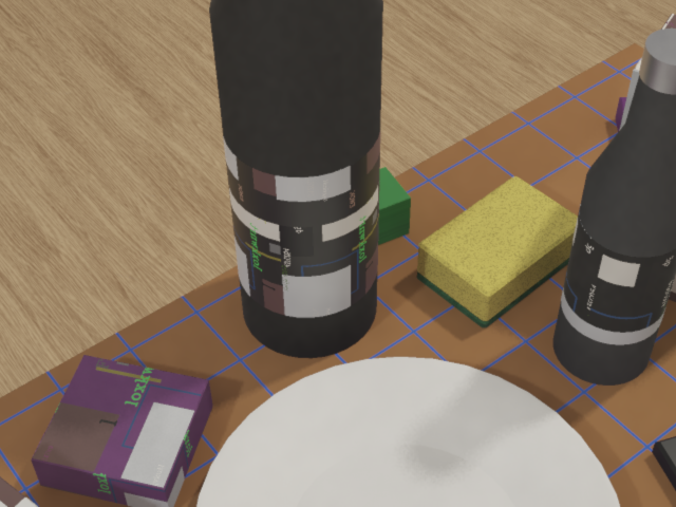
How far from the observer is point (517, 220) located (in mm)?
744

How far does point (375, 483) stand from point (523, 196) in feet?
0.748

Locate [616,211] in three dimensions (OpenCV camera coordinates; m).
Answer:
(0.146, -0.022, 0.596)

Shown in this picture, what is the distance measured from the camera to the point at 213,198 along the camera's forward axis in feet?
5.657

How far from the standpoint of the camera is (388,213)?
75.9 centimetres

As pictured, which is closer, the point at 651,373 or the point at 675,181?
the point at 675,181

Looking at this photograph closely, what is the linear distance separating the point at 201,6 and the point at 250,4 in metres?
1.579

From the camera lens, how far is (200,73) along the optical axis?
1.934 metres

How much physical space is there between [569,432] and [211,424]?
21.0cm

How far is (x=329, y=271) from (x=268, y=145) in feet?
0.334

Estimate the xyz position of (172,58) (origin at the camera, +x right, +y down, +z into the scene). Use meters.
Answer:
(-0.287, -0.339, 1.963)

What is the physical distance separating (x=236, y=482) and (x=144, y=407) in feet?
0.232

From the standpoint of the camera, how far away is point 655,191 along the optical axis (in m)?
0.584

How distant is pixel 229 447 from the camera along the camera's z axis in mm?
639

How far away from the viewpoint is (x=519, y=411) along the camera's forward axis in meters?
0.658

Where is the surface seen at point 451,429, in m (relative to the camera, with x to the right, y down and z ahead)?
(0.066, 0.103, 0.664)

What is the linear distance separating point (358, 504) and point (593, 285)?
0.591 ft

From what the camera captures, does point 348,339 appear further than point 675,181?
Yes

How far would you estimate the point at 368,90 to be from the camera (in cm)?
57.9

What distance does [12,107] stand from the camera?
187.8 centimetres
